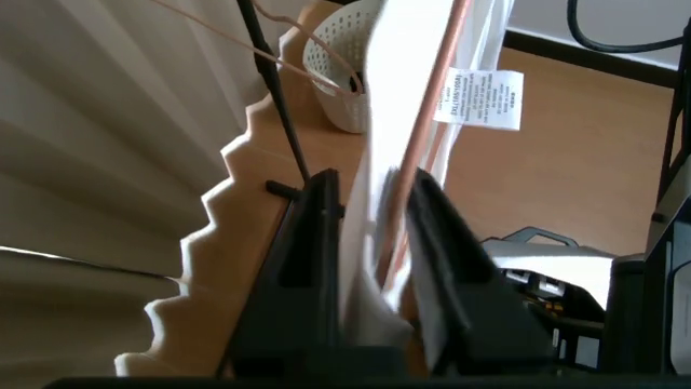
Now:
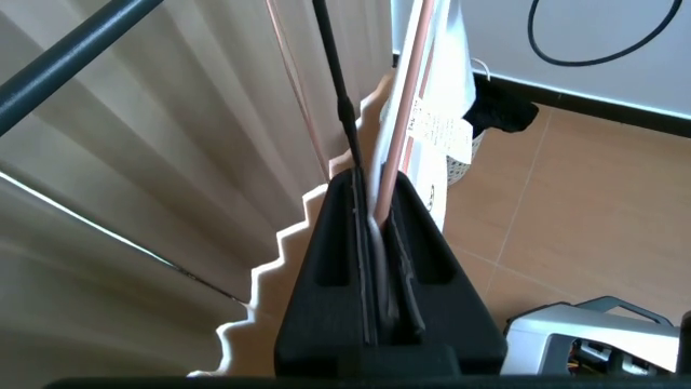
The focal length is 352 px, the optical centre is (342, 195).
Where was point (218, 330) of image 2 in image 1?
[146, 308]
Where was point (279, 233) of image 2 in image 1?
[203, 197]
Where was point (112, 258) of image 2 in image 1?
out of view
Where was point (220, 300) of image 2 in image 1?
[146, 283]
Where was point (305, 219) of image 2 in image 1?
[228, 176]
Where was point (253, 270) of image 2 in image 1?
[181, 241]
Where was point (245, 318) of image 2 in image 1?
[177, 293]
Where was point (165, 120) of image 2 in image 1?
[18, 84]
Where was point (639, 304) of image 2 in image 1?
[551, 227]
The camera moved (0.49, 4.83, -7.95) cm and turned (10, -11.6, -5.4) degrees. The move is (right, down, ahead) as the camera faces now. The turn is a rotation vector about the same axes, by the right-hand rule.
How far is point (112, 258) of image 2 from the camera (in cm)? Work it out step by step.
In image 1: out of view, so can't triangulate
Depth by eye: about 74.1 cm
